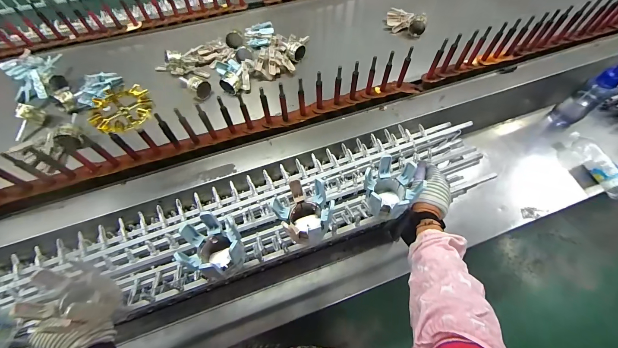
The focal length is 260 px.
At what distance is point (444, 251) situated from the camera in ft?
1.49

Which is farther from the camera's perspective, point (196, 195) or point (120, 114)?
point (196, 195)

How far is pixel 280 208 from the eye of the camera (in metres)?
0.47

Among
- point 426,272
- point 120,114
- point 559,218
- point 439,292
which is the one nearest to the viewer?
point 439,292

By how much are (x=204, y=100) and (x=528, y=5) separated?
91.74 inches

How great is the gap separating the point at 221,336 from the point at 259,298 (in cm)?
13.7

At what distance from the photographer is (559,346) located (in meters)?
1.57

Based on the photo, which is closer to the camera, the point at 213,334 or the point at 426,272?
the point at 426,272

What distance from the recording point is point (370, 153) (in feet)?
2.40

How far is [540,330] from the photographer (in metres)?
1.55

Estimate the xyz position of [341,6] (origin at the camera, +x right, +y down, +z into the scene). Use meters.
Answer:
(0.150, -0.772, 1.210)

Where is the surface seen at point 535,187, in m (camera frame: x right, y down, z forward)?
(0.798, 0.046, 0.922)

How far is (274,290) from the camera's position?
747 millimetres

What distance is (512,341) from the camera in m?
1.68

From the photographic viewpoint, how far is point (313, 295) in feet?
2.48

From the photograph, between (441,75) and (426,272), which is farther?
(441,75)

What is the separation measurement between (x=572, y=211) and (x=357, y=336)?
152.0 cm

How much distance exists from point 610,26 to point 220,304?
5.315 ft

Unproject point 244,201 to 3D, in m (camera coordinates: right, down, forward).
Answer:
(-0.166, 0.072, 0.677)

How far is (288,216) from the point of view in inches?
18.39

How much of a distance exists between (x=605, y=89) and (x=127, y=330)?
1.58 meters

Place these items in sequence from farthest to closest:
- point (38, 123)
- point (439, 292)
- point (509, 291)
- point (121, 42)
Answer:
point (509, 291), point (121, 42), point (38, 123), point (439, 292)

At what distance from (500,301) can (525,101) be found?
46.37 inches
